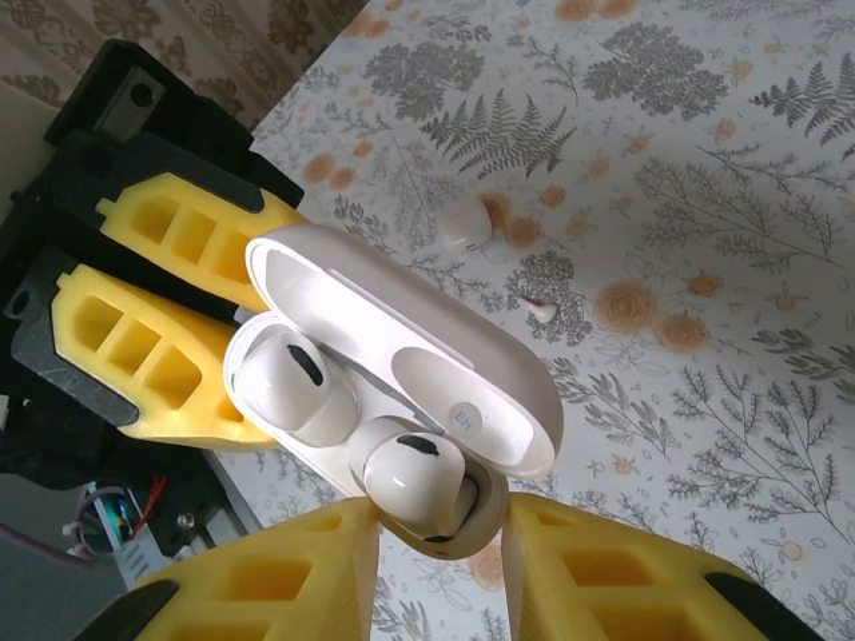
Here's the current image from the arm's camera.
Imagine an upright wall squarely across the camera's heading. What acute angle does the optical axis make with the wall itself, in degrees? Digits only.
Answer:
34
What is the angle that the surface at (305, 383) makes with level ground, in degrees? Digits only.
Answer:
56
